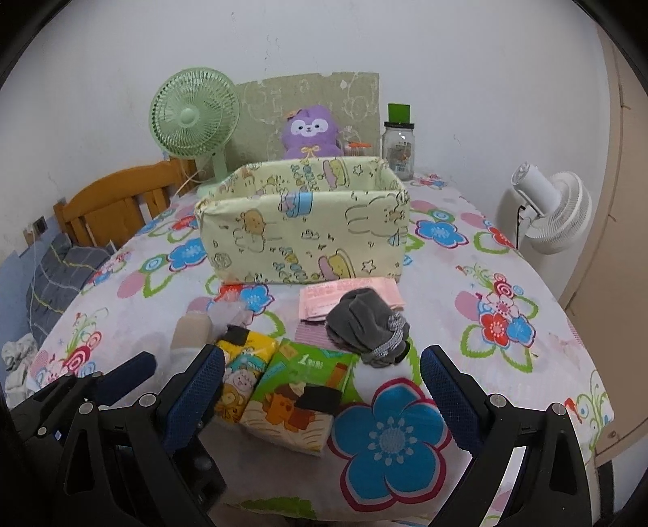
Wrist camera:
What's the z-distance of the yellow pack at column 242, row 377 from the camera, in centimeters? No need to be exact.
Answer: 15cm
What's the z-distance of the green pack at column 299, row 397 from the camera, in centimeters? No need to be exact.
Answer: 14cm
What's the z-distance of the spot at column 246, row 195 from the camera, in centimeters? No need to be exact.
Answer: 32cm
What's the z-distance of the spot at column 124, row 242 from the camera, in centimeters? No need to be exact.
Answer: 80cm
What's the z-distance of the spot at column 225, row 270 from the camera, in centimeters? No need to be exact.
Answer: 25cm
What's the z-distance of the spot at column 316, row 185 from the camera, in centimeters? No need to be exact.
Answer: 33cm
